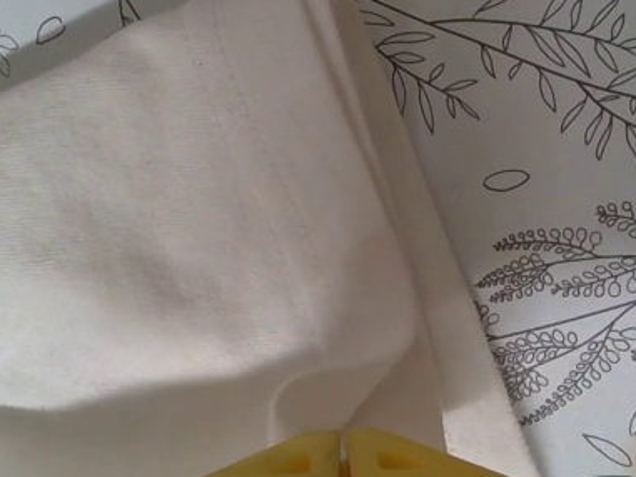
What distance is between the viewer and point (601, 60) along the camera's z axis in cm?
10.8

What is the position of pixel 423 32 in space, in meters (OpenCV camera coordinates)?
(0.019, -0.036, 0.113)

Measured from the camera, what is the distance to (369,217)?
105 millimetres

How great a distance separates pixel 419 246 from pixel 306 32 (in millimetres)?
42

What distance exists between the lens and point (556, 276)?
11.8cm

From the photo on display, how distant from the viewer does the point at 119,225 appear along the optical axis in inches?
4.25

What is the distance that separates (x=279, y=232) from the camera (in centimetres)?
10.4

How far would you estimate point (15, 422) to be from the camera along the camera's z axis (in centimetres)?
12.0

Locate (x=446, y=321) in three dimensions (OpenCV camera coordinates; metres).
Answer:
(0.023, 0.015, 0.118)

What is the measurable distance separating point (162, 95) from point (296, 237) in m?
0.033

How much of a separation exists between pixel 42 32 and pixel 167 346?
0.067 metres

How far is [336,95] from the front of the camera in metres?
0.107

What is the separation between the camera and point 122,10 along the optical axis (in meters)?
0.122

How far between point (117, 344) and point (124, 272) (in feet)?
0.041

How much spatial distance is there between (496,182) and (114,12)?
0.257ft

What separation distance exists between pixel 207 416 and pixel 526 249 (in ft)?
0.209

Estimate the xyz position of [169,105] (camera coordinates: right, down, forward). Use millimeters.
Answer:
(-25, -22, 108)

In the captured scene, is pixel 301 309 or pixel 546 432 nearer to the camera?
pixel 301 309

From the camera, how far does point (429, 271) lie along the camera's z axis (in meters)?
0.117
